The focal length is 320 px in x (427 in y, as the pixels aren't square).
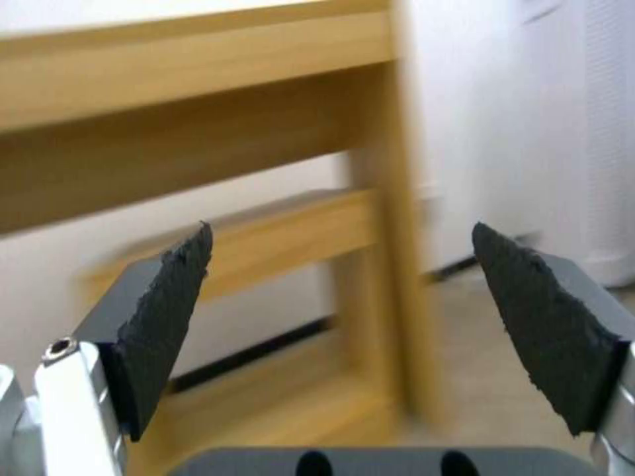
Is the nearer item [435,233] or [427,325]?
[427,325]

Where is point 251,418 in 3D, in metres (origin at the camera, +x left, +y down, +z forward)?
(0.167, 0.339, 0.799)

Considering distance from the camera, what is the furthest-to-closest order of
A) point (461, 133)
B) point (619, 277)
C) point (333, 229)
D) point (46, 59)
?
point (461, 133), point (619, 277), point (333, 229), point (46, 59)

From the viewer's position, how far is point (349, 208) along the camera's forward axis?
71.2cm

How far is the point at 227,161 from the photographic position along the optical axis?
896mm

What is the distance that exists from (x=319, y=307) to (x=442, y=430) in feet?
2.28

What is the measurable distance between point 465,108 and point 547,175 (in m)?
0.49

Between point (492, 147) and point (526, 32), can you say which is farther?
point (492, 147)

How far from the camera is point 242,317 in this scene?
1296 millimetres

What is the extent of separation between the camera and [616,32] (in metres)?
0.97

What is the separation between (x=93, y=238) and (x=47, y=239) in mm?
127

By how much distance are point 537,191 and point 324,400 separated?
104.2 cm

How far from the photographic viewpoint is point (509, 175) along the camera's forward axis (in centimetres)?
168.5

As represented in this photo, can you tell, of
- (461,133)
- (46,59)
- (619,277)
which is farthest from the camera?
(461,133)

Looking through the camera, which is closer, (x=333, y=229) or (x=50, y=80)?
(x=50, y=80)

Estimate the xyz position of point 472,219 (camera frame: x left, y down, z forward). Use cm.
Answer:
(-78.6, -7.3, 162.0)

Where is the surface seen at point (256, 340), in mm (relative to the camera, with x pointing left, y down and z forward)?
(251, 315, 1321)

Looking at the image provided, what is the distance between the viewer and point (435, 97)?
4.896 feet

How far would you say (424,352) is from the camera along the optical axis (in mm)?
767

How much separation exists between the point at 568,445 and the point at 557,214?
72.3 centimetres

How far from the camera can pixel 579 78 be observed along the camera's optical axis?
3.428 feet

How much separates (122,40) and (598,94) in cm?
130.1

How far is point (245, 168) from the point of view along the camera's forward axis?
0.92m
